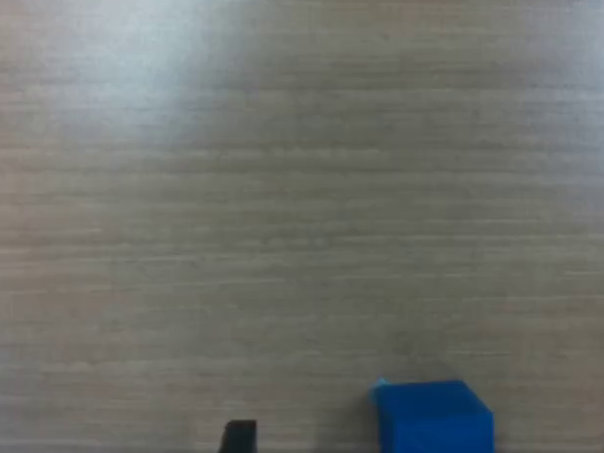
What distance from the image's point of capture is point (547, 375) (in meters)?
0.175

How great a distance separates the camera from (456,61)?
0.172 metres

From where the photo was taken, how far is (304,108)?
17.1 cm

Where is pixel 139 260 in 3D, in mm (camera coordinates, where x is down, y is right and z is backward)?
(10, -46, -171)

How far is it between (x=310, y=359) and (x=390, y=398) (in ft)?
0.082

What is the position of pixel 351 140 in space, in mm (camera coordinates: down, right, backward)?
(-25, 14, -171)

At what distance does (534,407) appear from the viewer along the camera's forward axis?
6.92 inches

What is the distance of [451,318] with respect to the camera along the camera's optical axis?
0.571 feet

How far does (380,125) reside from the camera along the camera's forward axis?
172mm

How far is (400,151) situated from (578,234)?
2.24 inches

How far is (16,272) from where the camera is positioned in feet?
0.558

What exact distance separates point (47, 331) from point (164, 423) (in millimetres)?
42

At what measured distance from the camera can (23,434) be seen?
17.2 cm

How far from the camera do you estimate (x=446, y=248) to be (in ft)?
0.569

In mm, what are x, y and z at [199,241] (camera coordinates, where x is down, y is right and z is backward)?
(4, -30, -171)

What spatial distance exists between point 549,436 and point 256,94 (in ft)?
0.431

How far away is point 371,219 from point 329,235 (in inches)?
0.51

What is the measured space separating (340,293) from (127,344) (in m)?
0.063
